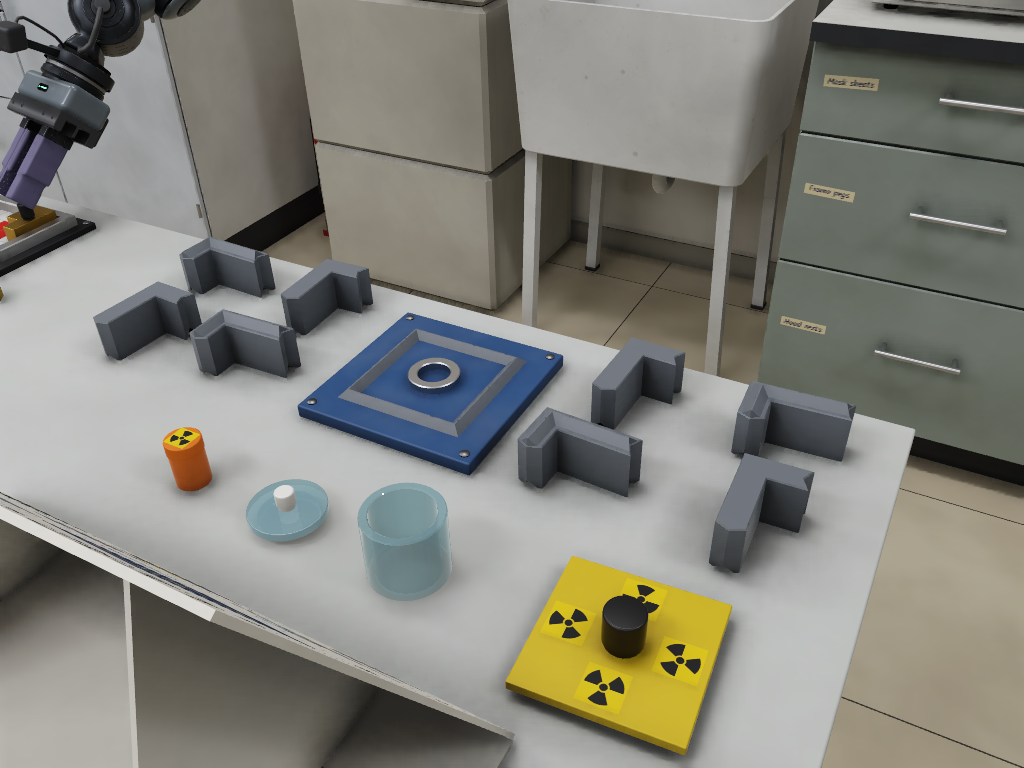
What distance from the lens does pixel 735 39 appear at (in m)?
1.696

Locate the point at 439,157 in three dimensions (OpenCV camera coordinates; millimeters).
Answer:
(-184, -575, 2293)

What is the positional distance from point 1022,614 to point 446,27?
66.90 inches

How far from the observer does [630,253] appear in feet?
9.052

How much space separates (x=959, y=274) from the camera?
164.1 centimetres

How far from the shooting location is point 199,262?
874mm

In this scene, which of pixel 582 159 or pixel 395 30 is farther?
pixel 395 30

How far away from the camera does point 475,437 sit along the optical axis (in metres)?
0.681

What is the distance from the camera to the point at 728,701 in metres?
0.506

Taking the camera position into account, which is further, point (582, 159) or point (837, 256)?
point (582, 159)

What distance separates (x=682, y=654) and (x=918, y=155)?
1333mm

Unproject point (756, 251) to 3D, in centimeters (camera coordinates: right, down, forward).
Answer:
(69.4, -37.6, 256.2)

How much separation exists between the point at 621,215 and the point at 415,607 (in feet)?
7.460

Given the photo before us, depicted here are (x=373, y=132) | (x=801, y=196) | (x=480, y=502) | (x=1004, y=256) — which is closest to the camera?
(x=480, y=502)

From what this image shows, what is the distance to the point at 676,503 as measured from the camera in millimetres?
636

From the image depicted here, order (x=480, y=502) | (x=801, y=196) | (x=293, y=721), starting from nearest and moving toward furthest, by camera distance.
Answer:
(x=293, y=721)
(x=480, y=502)
(x=801, y=196)

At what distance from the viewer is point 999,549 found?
1.745 meters

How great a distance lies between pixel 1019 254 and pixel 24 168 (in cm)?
152.9

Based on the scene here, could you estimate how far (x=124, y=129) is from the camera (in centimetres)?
253.0

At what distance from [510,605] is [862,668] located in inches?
46.76

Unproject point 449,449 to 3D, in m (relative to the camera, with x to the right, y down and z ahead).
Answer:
(-0.046, 0.049, 0.671)

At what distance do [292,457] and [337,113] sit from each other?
1.879 meters
